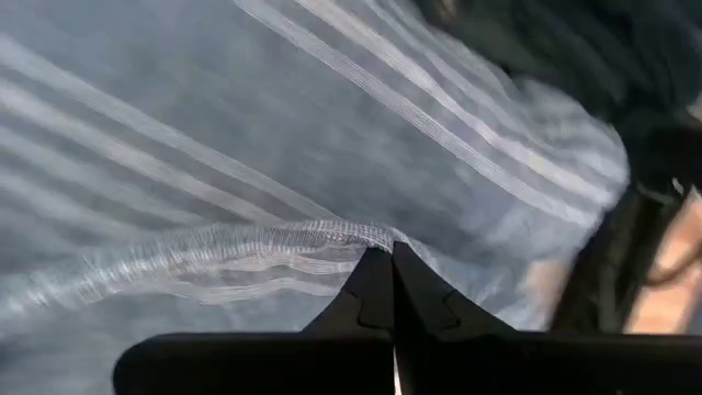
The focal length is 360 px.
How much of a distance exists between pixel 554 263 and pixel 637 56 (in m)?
0.14

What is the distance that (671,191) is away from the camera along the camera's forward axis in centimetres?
25.8

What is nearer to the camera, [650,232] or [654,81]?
[654,81]

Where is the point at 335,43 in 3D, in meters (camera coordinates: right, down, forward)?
(-0.007, -0.067, 0.153)

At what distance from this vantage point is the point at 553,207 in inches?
7.85

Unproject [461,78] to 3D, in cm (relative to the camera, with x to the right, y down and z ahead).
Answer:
(5.5, -6.1, 17.9)

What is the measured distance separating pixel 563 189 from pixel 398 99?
108 mm

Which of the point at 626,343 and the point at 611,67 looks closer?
the point at 626,343

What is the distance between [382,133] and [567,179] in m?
0.11

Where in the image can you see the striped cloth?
(362,237)

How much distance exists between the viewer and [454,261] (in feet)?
0.70

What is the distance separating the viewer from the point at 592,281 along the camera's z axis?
269 mm

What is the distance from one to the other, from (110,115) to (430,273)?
134 mm

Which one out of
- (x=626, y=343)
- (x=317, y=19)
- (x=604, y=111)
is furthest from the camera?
(x=604, y=111)

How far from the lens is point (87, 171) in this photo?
0.453ft

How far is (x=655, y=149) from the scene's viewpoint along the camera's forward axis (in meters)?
0.24

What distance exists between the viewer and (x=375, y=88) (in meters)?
0.16

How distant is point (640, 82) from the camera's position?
0.654 feet
